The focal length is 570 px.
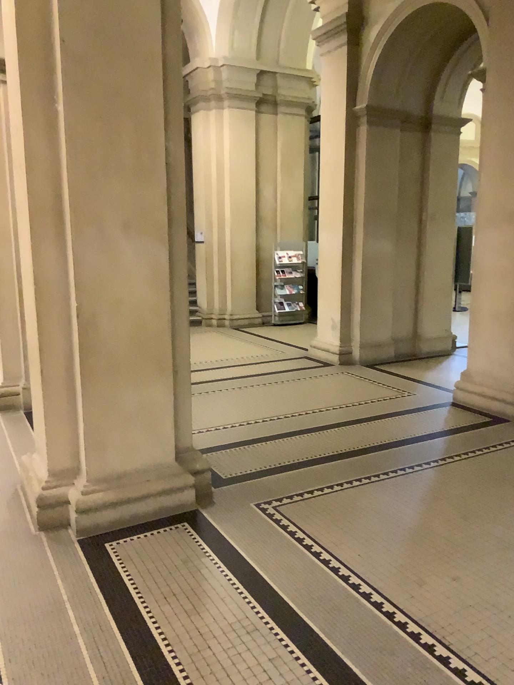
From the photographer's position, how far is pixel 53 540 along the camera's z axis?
3139 mm

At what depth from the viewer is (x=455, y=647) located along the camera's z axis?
2.28 metres

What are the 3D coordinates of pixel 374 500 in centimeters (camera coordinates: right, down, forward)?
(74, 104, 356)

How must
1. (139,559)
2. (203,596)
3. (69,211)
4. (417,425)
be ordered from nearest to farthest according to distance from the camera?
(203,596), (139,559), (69,211), (417,425)

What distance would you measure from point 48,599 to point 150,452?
104 cm

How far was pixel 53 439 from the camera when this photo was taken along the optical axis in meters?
3.34

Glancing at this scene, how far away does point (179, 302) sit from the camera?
348 centimetres

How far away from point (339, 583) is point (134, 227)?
2.14 m

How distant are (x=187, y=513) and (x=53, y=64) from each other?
2.61 metres

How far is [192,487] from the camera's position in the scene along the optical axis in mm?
3547

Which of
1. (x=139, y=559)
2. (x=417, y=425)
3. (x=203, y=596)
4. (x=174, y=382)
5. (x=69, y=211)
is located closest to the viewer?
(x=203, y=596)

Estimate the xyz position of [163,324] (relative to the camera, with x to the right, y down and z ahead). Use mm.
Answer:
(-549, -66, 3369)

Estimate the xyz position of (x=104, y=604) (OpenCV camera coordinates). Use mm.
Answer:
(-683, 1216, 2562)

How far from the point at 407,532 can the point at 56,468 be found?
2053mm

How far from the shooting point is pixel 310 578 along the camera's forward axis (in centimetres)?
275

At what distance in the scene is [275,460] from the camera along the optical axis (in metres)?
4.21

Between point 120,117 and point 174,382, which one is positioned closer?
point 120,117

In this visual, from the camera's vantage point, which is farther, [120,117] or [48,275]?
[48,275]

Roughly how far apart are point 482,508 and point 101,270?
2631 millimetres

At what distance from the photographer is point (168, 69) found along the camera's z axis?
3164mm

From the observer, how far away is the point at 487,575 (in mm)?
2766

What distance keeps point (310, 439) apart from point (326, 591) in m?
2.03
